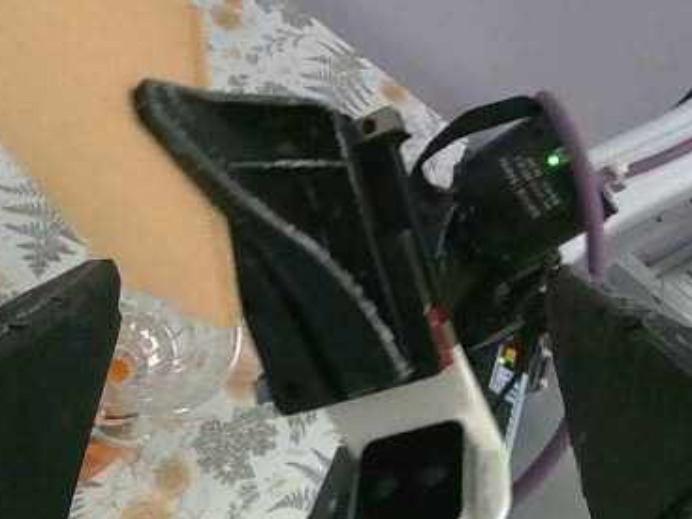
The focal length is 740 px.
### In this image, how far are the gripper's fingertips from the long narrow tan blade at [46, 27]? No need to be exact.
The gap is 10cm.

